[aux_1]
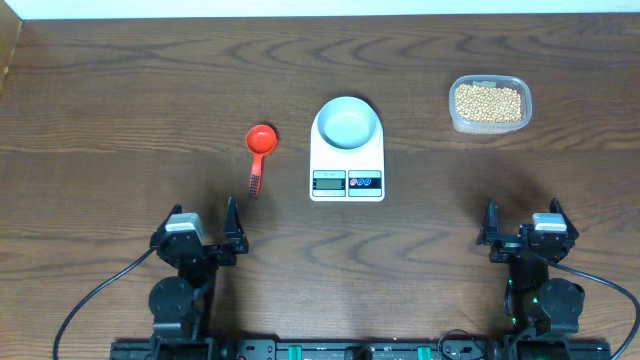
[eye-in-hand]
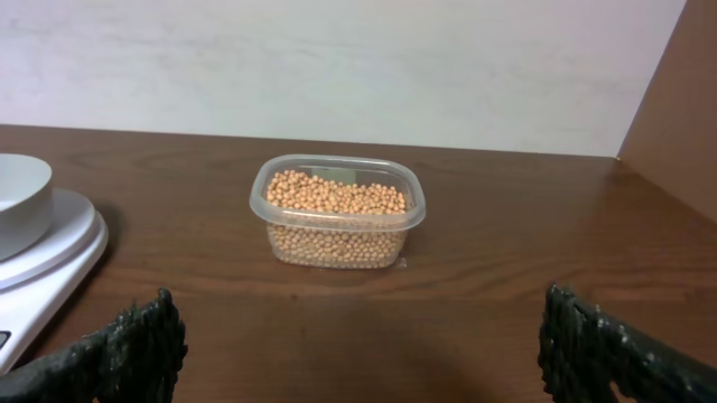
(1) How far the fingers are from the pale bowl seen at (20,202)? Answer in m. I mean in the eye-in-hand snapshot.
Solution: 0.292
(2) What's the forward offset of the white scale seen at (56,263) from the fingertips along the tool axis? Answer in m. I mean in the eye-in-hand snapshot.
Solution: 0.160
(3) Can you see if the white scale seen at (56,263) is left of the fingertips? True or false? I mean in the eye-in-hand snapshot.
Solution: True
